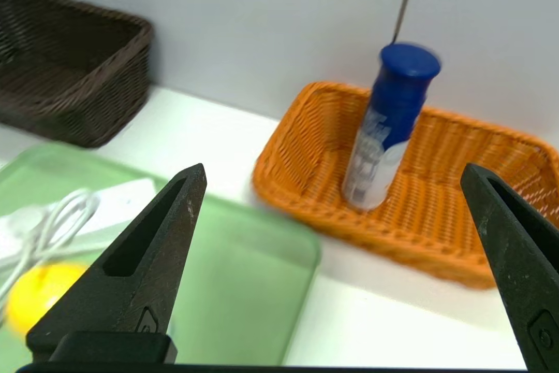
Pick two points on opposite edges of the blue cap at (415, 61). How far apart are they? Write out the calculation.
Real size ≈ 4.6 cm
Opposite edges: (380, 55), (440, 66)
Size in pixels = sqrt((440 - 380)^2 + (66 - 55)^2) = 61 px
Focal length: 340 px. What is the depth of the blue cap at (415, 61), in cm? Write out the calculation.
Depth = focal length * real size / size in pixels = 340 * 4.6 / 61 = 25.6 cm
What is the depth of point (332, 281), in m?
0.342
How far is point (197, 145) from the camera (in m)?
0.451
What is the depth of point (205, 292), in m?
0.323
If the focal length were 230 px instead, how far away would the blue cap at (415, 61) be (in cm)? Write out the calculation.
Depth = focal length * real size / size in pixels = 230 * 4.6 / 61 = 17.3 cm
